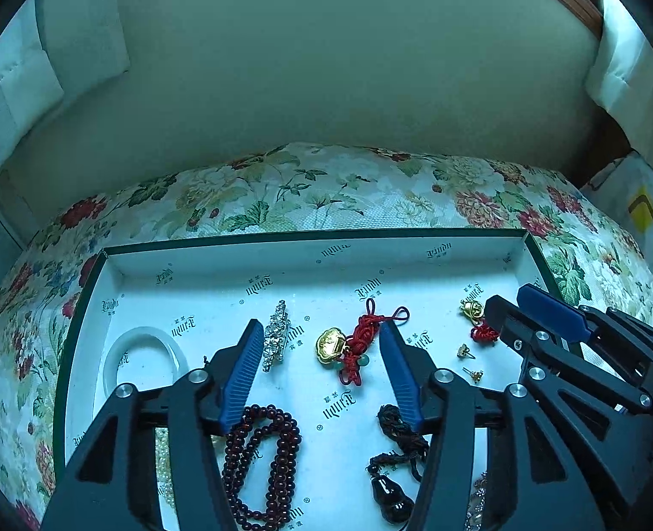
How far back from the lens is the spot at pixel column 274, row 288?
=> That's 170mm.
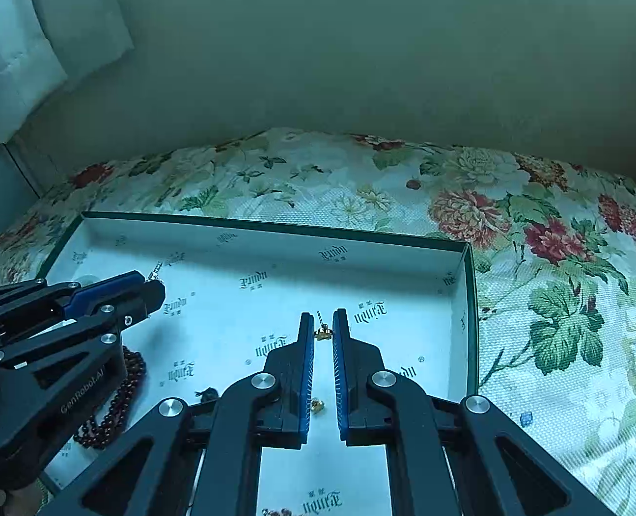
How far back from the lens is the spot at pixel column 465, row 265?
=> That's 146mm.
